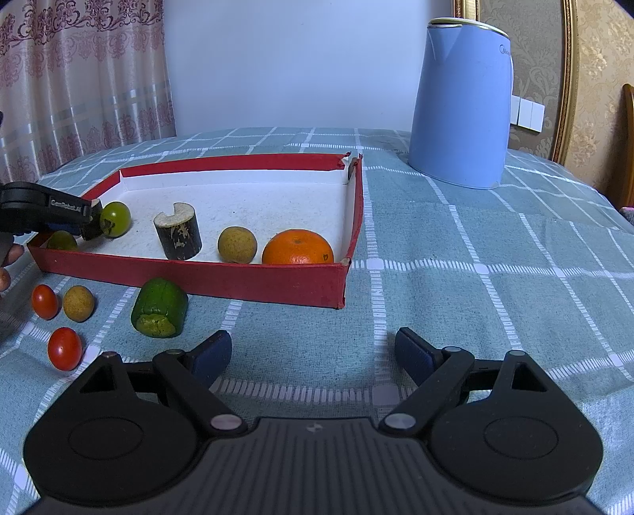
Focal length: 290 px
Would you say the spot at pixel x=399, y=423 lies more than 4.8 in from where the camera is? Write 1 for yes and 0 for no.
0
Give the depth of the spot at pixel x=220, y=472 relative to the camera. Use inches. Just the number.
1.6
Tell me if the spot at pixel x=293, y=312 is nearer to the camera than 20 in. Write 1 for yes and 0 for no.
1
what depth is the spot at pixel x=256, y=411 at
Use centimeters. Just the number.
12.7
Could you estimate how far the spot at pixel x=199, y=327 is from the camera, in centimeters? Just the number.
17.0
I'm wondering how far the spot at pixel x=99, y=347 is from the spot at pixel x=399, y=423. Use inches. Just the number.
7.3
